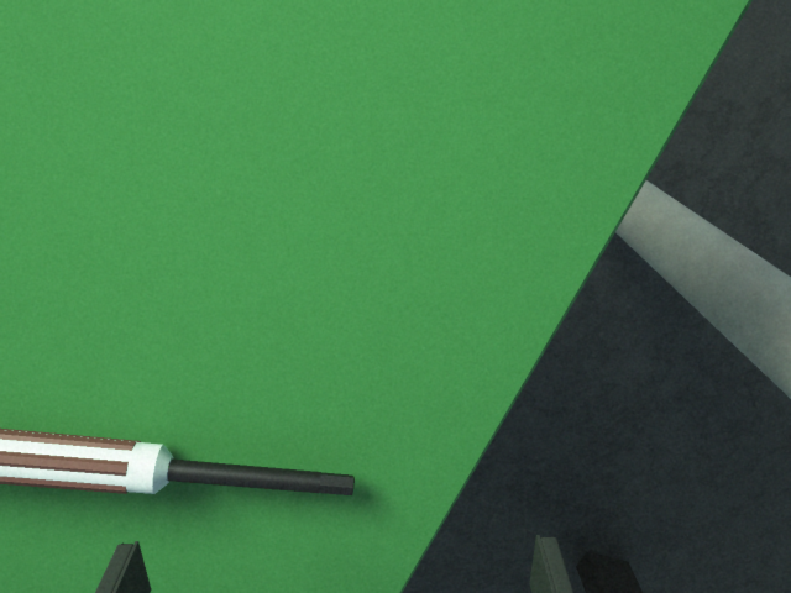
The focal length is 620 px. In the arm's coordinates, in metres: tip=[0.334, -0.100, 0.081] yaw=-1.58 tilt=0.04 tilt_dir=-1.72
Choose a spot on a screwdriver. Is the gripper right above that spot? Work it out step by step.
Screwdriver: at (137, 467)
Going straight down, the gripper lands at: (343, 397)
Gap right in the picture ≈ -0.056 m
Gap up in the picture ≈ -0.012 m
Picture right, in the arm's axes = (cos(yaw), sin(yaw)) = (cos(-1.58), sin(-1.58)) = (-0.009, -1.000)
Picture up, in the arm's axes = (-sin(yaw), cos(yaw)) = (1.000, -0.009)
Move = gap right * picture right + gap up * picture up = -0.056 * (-0.009, -1.000) + (-0.012) * (1.000, -0.009) = (-0.011, 0.056) m
Target = tip + move = (0.334, -0.100) + (-0.011, 0.056) = (0.323, -0.044) m
Length of the move = sqrt((-0.011)^2 + 0.056^2) = 0.057 m
Lined up (within 0.02 m)? 0.057 >= 0.02, so no
